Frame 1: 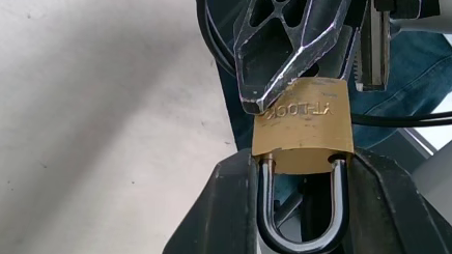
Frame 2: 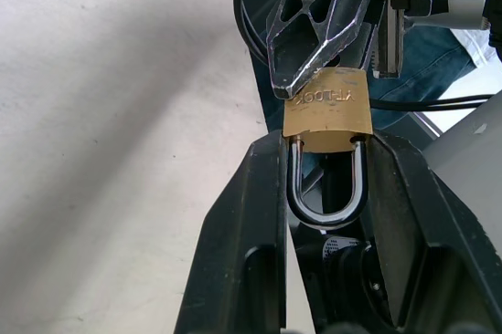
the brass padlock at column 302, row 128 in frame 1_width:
1 in
